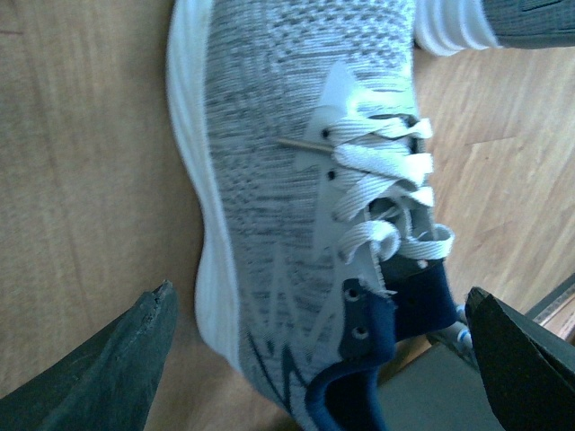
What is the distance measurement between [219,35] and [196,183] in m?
0.066

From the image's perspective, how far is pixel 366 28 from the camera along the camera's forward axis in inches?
4.80

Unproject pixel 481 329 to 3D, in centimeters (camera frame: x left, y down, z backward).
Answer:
(-5.1, 2.9, -9.3)

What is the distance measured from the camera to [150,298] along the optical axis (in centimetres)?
9.0

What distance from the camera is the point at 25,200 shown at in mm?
141

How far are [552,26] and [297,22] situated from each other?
0.132 m

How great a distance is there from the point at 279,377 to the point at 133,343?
112mm

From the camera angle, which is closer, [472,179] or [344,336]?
[344,336]

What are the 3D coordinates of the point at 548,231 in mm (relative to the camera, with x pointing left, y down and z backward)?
(-493, 20, -670)

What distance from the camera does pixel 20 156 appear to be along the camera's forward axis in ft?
0.439

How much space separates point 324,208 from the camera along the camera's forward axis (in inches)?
5.06

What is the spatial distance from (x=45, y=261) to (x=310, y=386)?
0.131 metres

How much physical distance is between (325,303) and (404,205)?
47 millimetres

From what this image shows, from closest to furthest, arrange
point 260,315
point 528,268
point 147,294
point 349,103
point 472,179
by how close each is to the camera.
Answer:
point 147,294 → point 349,103 → point 260,315 → point 472,179 → point 528,268

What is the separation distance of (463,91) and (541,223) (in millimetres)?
447

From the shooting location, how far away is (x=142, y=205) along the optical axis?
171 mm

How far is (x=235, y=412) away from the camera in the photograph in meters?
0.306

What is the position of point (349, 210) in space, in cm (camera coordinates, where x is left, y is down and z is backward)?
(-2.1, -0.3, -12.2)

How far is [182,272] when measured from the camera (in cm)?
20.3

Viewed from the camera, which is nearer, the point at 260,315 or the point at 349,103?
the point at 349,103

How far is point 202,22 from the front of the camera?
12.8 centimetres

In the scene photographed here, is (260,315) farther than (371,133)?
Yes

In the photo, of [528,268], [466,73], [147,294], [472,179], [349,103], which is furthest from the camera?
[528,268]
